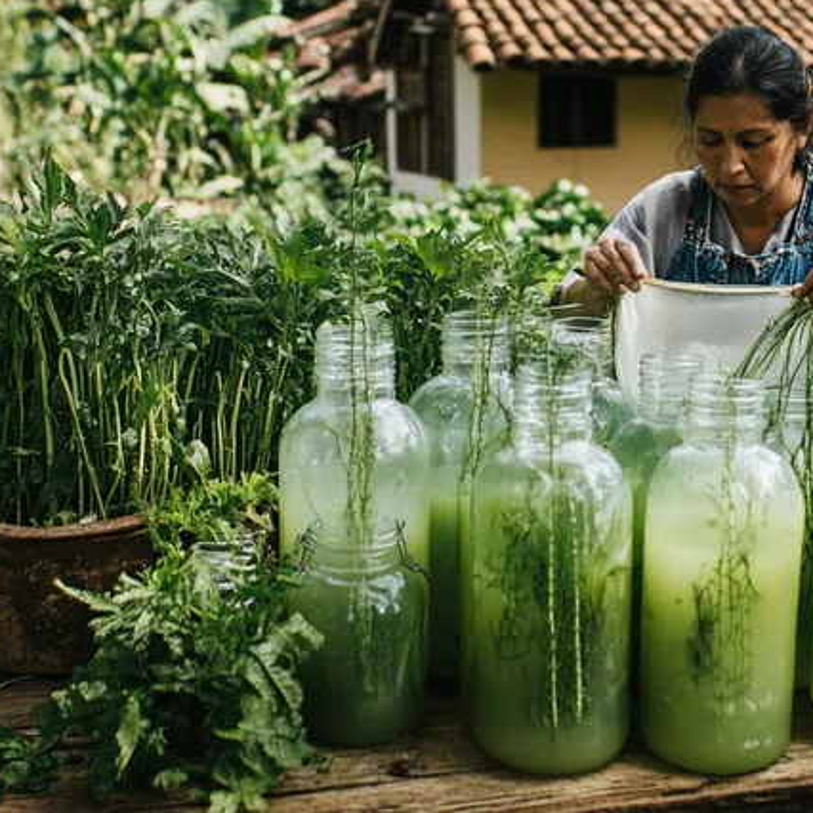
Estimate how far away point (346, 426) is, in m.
1.37
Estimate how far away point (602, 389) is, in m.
1.58
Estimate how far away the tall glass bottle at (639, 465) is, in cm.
145.1
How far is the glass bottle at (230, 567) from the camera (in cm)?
135.8
